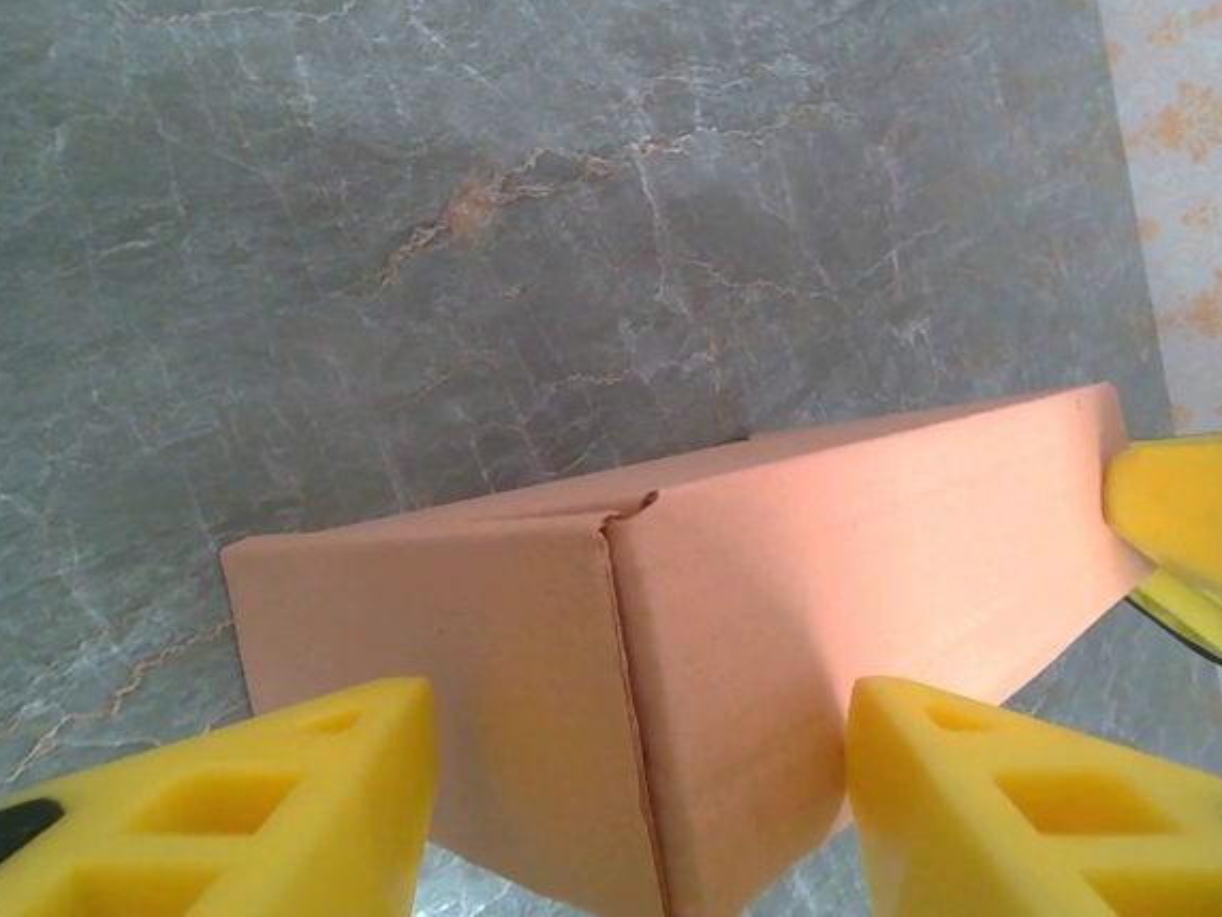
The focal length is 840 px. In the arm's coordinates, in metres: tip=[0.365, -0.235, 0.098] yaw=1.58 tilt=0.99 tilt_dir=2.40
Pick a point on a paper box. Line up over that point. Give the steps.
Paper box: at (810, 576)
Spot straight below the gripper: (639, 717)
Offset right in the image ~ 0.014 m
Offset up in the image ~ 0.016 m
Image right, in the arm's axes = (cos(yaw), sin(yaw)) = (cos(1.58), sin(1.58)) = (-0.009, 1.000)
Image up, in the arm's axes = (-sin(yaw), cos(yaw)) = (-1.000, -0.009)
Move = offset right * image right + offset up * image up = 0.014 * (-0.009, 1.000) + 0.016 * (-1.000, -0.009) = (-0.016, 0.014) m
Goal = tip + move = (0.365, -0.235) + (-0.016, 0.014) = (0.349, -0.221) m
Distance to move = sqrt((-0.016)**2 + 0.014**2) = 0.021 m
Lined up already (within 0.02 m)? 0.021 >= 0.02, so no
